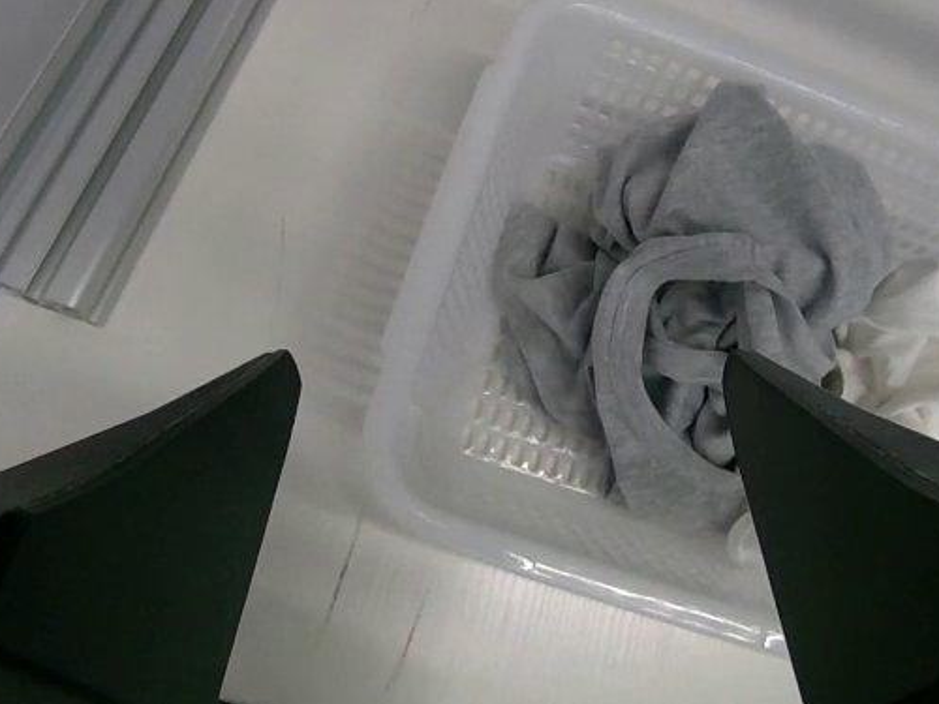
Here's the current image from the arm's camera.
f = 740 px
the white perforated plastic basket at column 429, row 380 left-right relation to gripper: left
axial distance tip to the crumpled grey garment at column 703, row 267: 0.117 meters
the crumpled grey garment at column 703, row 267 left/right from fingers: right 0.079 meters
